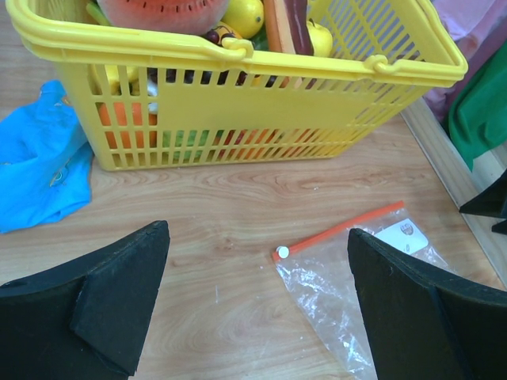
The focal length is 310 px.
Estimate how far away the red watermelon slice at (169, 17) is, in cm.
37.0
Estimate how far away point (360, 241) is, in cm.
13.0
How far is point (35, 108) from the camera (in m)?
0.401
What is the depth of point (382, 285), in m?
0.106
